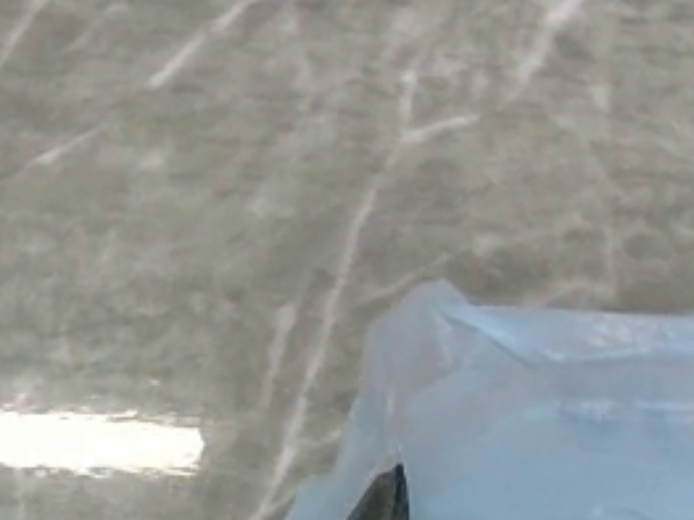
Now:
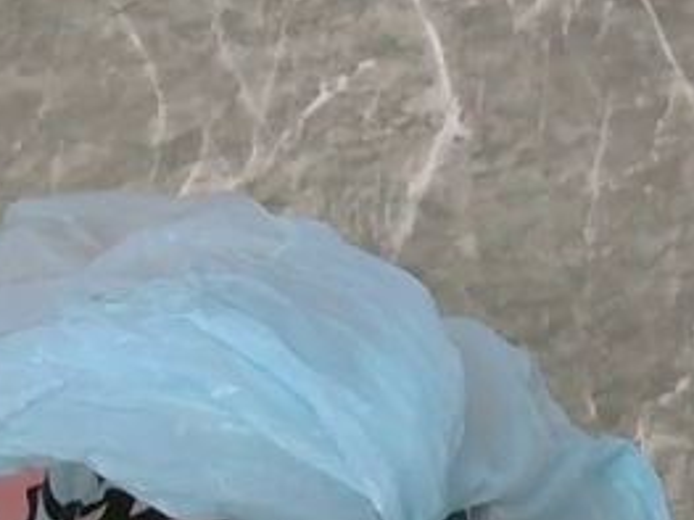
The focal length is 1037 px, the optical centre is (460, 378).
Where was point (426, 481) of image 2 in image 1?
moved
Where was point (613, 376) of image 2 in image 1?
out of view
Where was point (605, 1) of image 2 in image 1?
out of view
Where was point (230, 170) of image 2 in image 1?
out of view
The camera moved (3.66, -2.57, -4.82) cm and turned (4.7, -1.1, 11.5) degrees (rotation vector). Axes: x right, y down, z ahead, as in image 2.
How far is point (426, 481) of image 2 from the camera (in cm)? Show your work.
Same point in image 1: it moved, so can't triangulate
Depth: about 13.9 cm
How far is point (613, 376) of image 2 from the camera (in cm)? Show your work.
Same point in image 1: out of view, so can't triangulate
Depth: about 42.3 cm
